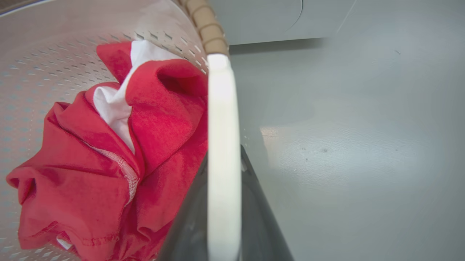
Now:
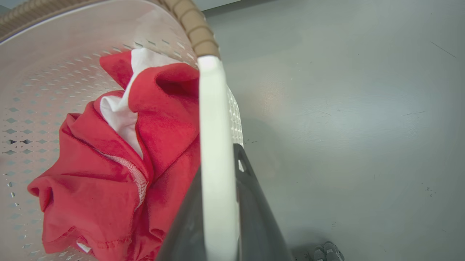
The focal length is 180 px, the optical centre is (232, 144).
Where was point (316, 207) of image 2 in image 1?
out of view
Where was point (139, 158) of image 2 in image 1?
moved
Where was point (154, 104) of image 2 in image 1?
moved
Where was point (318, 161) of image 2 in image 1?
out of view
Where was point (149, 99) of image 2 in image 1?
moved
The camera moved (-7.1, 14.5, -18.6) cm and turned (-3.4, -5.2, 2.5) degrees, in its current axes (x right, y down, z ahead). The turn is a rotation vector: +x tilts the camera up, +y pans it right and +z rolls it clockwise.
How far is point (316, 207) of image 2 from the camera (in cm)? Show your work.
Same point in image 1: out of view, so can't triangulate
Estimated depth ≈ 33.1 cm
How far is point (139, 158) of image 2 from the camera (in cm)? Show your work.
Same point in image 1: it moved, so can't triangulate
Estimated depth ≈ 15.9 cm
